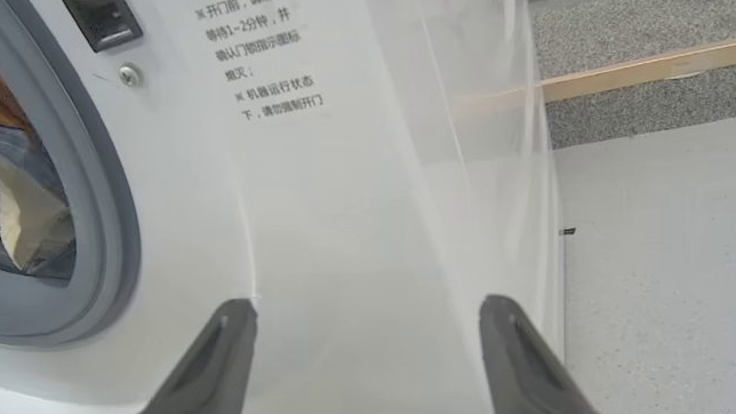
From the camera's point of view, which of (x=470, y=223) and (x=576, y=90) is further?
(x=576, y=90)

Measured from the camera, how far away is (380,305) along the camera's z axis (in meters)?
0.236

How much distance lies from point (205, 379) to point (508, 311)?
0.050 meters

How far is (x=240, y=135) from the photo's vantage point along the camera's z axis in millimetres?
197

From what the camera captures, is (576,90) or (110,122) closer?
(110,122)

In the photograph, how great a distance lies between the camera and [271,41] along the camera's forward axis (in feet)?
0.564

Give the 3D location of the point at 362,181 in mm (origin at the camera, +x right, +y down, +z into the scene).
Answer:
(-2, -9, 196)

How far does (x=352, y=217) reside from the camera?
0.684ft

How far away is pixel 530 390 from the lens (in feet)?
0.260

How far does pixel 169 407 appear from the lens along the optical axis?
79 mm

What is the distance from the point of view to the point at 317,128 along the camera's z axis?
18.7cm

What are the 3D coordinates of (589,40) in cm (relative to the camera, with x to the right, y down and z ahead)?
(34.2, -25.6, 87.5)

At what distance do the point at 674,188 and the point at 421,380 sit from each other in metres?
0.625

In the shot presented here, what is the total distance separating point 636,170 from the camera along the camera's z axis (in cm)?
78.9

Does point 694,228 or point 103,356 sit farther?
point 694,228

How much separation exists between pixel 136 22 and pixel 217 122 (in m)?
0.047

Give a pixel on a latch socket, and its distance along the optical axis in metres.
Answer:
[102,15], 0.202 metres

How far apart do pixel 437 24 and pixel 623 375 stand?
47.5 centimetres

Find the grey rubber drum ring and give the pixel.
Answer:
(96, 167)
